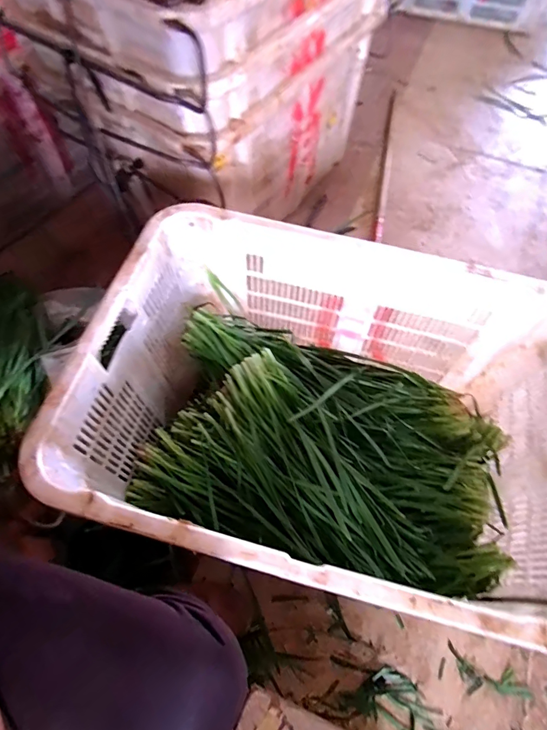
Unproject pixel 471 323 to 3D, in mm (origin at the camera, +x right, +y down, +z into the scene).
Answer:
(320, -60, 631)

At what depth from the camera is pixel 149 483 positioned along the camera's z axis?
642mm

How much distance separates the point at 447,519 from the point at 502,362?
11.24 inches

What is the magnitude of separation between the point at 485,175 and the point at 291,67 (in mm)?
715

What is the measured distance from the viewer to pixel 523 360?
634 mm

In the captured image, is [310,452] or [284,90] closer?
[310,452]

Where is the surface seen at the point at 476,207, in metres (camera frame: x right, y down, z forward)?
(0.567, -0.423, 1.131)

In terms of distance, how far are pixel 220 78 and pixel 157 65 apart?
0.309 ft

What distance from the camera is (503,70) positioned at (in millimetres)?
1482

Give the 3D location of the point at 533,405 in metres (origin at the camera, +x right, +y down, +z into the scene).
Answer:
(0.415, 0.069, 0.607)

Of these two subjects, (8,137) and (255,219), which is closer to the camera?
(255,219)

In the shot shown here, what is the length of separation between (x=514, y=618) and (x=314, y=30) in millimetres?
955

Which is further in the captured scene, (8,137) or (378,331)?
(8,137)

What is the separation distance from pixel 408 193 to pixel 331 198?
22.4 cm

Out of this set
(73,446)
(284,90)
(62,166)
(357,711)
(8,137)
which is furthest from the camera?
(62,166)

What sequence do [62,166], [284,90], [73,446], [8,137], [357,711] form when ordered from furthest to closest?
[62,166] → [8,137] → [284,90] → [357,711] → [73,446]

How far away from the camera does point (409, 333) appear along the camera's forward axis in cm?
69.3

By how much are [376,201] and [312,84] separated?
0.363 m

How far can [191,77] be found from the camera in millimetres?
627

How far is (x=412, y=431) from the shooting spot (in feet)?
2.104

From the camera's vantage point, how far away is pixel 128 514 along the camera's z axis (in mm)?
393

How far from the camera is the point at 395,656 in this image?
58.6cm

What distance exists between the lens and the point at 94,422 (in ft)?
1.724
